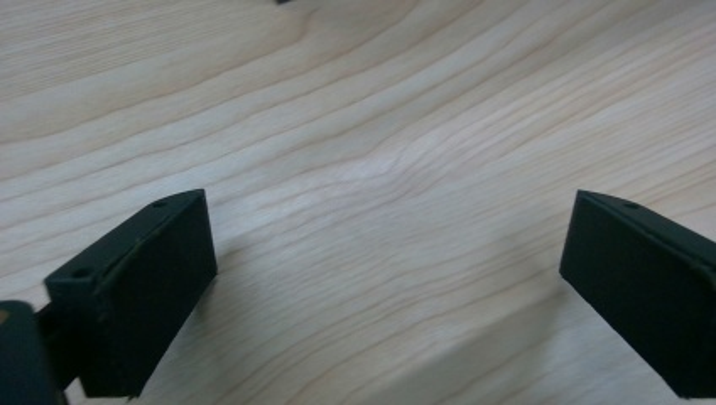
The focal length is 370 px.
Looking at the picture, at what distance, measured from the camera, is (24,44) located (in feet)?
0.472

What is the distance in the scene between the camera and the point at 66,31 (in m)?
0.148

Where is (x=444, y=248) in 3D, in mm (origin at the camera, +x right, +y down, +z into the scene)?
(31, 16, 126)

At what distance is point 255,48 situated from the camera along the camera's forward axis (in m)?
0.150

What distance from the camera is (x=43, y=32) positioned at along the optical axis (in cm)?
14.7

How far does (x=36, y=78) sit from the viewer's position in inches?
5.45

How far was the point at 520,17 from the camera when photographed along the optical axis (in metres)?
0.166

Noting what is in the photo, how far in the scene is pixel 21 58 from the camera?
0.141 m

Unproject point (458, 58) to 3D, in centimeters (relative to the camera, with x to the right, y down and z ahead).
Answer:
(4.3, -6.1, 15.5)

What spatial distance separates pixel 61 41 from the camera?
0.146 metres

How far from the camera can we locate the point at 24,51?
14.3cm
